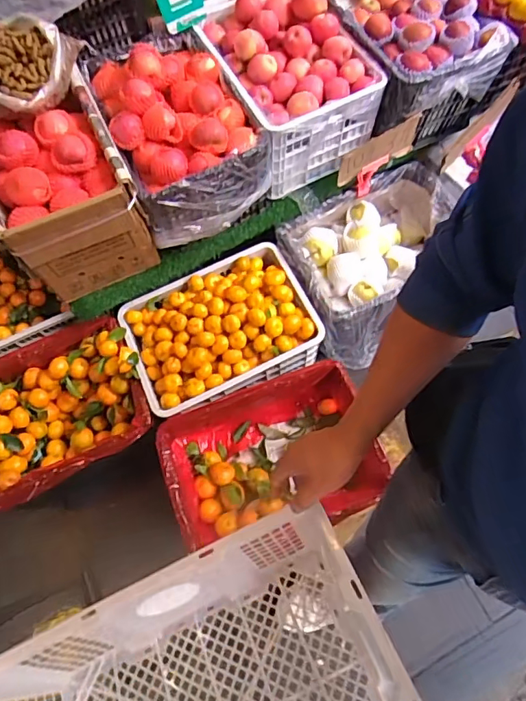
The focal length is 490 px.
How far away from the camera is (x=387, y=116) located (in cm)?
126.5

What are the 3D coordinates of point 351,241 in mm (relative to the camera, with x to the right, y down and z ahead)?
(251, -314, 1378)

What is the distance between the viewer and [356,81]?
119.5cm

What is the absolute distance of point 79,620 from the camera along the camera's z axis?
2.055ft

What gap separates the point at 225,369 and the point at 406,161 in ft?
2.71

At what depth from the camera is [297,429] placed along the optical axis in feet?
4.49

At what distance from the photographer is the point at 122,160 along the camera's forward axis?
1.04 m

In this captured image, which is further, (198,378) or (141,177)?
(198,378)

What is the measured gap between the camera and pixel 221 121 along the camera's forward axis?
1.14 meters

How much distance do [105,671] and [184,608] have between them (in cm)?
14.4

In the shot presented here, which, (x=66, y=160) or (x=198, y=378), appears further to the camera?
(x=198, y=378)

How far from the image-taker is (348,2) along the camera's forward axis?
1373 millimetres

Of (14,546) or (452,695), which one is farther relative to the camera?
(14,546)

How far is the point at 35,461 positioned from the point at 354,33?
4.730 ft

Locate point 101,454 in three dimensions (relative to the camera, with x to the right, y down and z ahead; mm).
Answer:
(-406, 259, 1227)

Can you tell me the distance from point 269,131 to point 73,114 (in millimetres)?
475

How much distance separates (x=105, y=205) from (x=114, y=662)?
0.82 m

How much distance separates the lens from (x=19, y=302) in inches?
55.59

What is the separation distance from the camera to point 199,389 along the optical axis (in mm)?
1257

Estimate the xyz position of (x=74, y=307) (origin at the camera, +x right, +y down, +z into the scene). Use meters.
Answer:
(-0.511, -0.119, 1.287)

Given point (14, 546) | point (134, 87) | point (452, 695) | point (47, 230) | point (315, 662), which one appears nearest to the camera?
point (315, 662)

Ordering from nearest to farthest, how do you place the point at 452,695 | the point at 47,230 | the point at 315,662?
the point at 315,662
the point at 47,230
the point at 452,695

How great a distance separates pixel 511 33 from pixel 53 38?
109.1 cm
